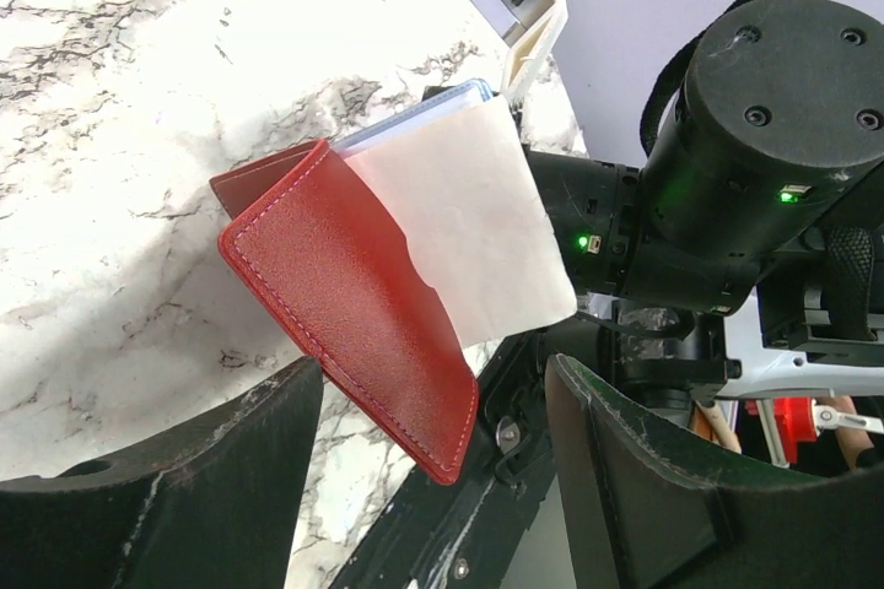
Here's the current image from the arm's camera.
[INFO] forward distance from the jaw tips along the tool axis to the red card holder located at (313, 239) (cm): 2.9
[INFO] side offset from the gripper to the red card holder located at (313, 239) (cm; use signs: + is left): 3.5
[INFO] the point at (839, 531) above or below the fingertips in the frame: below
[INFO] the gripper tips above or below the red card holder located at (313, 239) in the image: below
